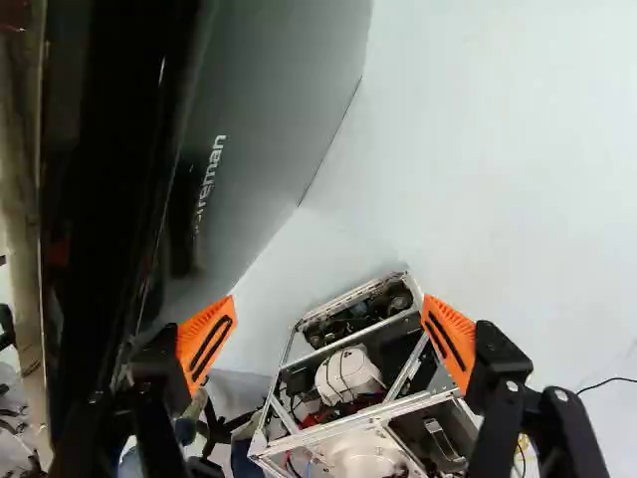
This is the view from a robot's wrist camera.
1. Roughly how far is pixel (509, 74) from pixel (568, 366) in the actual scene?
128.9cm
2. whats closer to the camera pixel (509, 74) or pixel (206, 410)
pixel (509, 74)
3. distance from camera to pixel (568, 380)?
111.9cm
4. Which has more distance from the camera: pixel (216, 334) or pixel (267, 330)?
pixel (267, 330)
